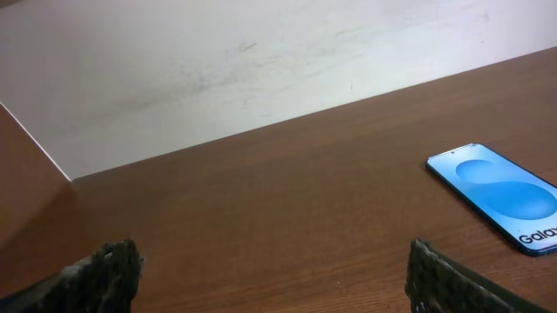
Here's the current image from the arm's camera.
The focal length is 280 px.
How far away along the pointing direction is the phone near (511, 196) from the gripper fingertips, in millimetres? 166 mm
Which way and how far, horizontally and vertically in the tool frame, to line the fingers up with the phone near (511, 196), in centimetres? 23.5 cm right, then 8.8 cm down
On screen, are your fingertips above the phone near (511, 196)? no
